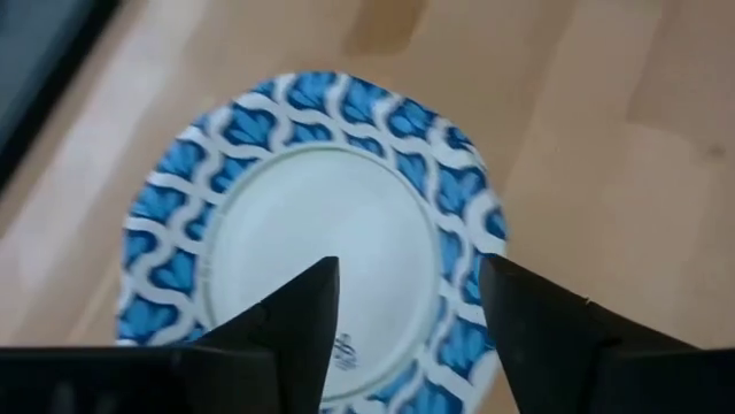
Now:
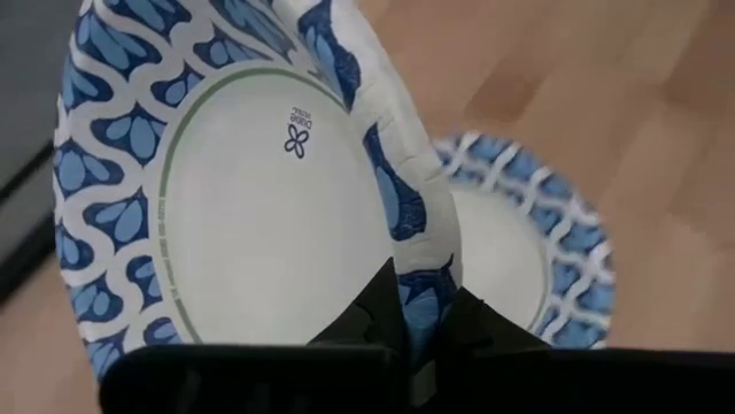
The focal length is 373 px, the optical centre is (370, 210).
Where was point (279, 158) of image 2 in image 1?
out of view
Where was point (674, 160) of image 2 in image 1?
[633, 53]
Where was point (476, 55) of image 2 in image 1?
out of view
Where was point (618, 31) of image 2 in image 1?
out of view
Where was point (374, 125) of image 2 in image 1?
moved
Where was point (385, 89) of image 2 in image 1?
moved
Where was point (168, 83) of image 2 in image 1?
out of view
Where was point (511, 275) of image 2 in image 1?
[403, 259]
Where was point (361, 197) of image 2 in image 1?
out of view
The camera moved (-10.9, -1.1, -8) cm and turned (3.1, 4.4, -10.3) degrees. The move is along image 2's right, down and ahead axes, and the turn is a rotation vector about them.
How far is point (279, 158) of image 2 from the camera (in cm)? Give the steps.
Same point in image 1: out of view, so can't triangulate
Depth ≈ 15.9 cm
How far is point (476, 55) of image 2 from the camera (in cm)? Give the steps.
Same point in image 1: out of view, so can't triangulate
Depth ≈ 37.7 cm
